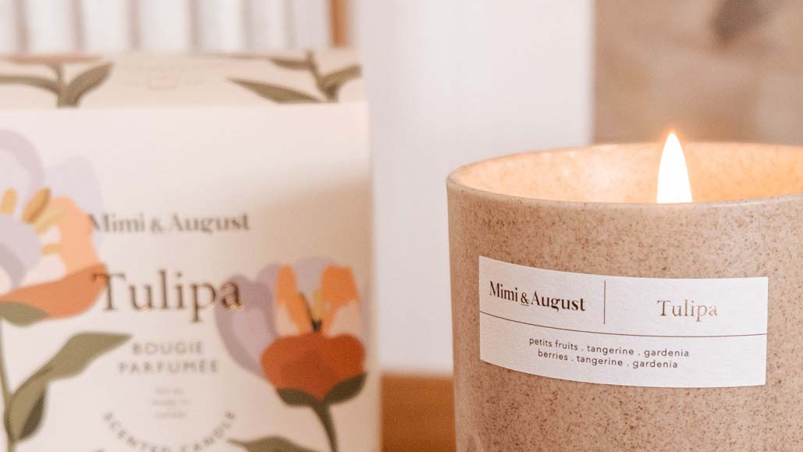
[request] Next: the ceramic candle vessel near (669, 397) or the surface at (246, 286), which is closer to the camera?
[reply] ceramic candle vessel near (669, 397)
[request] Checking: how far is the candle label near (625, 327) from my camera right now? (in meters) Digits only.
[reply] 0.486
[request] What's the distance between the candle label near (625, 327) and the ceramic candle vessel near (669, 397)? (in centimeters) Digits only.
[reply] 1.6
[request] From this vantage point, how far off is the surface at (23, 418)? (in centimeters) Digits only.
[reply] 59.7
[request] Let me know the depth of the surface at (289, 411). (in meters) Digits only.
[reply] 0.606
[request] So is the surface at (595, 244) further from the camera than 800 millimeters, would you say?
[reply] no
